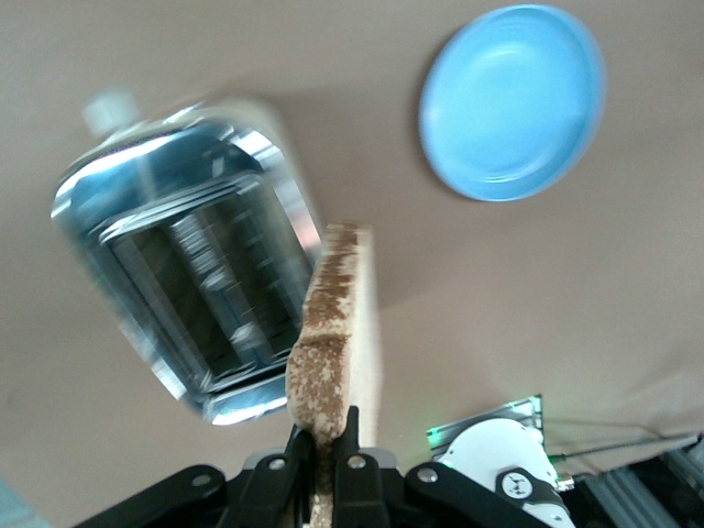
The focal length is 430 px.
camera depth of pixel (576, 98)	468 mm
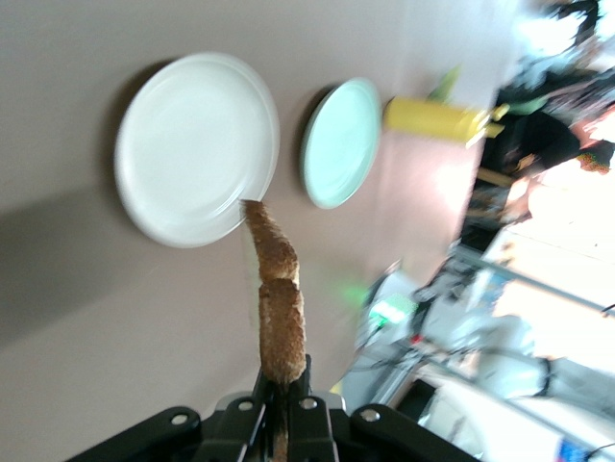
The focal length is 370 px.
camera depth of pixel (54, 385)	370 mm
